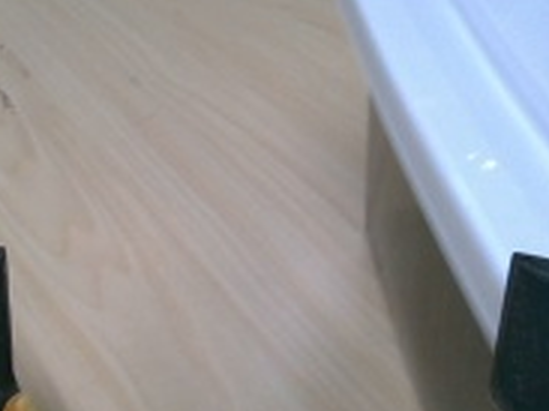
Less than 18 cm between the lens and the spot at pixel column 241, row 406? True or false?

false

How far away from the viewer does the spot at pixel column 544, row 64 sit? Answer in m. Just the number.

0.20

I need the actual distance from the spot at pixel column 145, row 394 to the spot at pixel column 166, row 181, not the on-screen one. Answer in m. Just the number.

0.14

